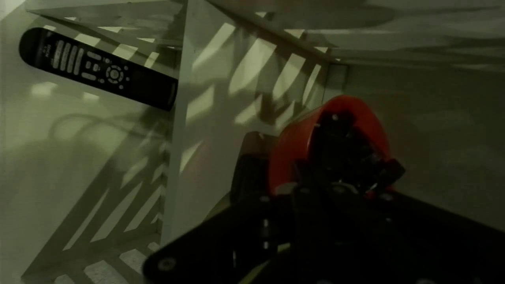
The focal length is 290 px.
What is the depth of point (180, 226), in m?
0.217
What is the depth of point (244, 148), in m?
0.257
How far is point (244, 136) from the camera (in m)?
0.254
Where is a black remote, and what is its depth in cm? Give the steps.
Pixel: (98, 70)
Edges: (92, 86), (104, 51)
Size in the image = sqrt((104 - 92)^2 + (86 - 51)^2) = 37 px
Actual size: about 5.3 cm
Depth = focal length * actual size / size in the image = 290 * 5.3 / 37 = 41.5 cm
